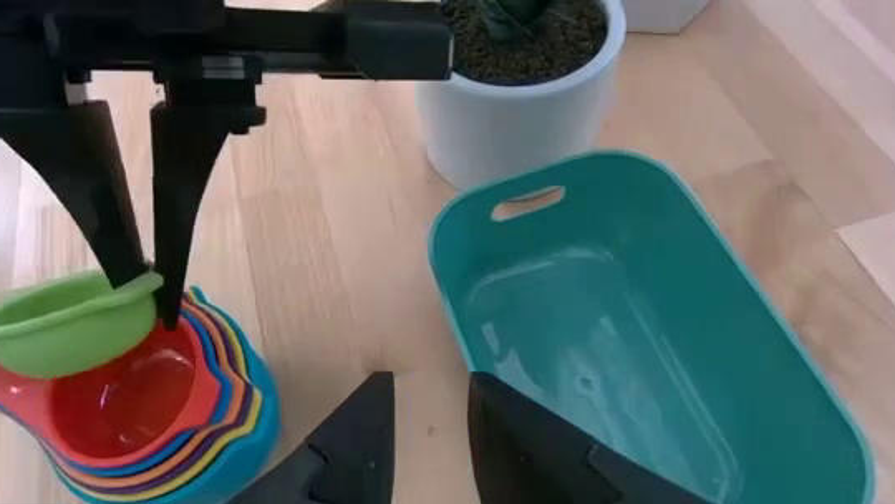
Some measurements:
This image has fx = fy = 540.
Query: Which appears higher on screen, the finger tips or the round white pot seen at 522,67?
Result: the round white pot seen at 522,67
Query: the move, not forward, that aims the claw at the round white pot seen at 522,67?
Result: right by 5.0 cm and up by 6.6 cm
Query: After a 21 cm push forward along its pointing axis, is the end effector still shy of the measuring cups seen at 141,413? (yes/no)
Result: no
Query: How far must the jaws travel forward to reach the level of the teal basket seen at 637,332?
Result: 12.5 cm
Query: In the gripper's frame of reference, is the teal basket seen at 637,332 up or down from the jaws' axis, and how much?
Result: down by 4.5 cm
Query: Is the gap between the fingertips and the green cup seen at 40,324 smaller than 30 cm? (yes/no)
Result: yes
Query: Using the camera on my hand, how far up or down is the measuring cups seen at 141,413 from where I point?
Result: down by 6.0 cm
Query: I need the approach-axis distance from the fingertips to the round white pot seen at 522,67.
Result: 15.8 cm
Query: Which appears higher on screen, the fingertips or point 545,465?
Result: the fingertips
